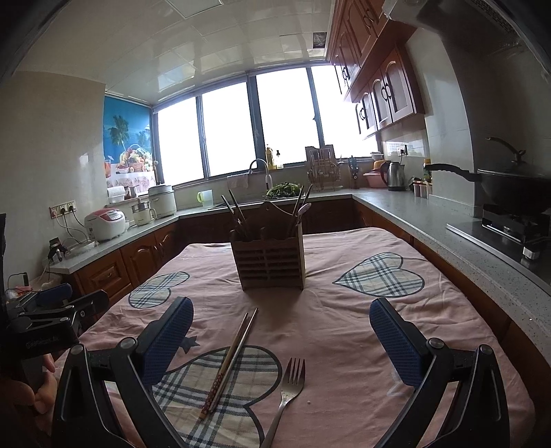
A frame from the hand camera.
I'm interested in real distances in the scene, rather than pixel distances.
Pixel x=319, y=138 and pixel x=448, y=329 are 2.16 m apart.
Relative to the camera, pixel x=319, y=138 sits at a depth of 2.03 m.
For pixel x=235, y=182 versus pixel x=416, y=168, the deeper object is pixel x=235, y=182.
The distance between the camera and pixel x=422, y=213 comes out to 0.69 m.
The 3D distance between pixel x=235, y=182 and pixel x=422, y=213 comes to 1.75 m.
Measured point to point, pixel x=416, y=168 and pixel x=449, y=286 are 1.33 m apart.
Between pixel x=448, y=329 and pixel x=449, y=286, the one that comes first in depth is pixel x=448, y=329.
Relative to the camera, pixel x=298, y=145 sits at a depth of 2.08 m.
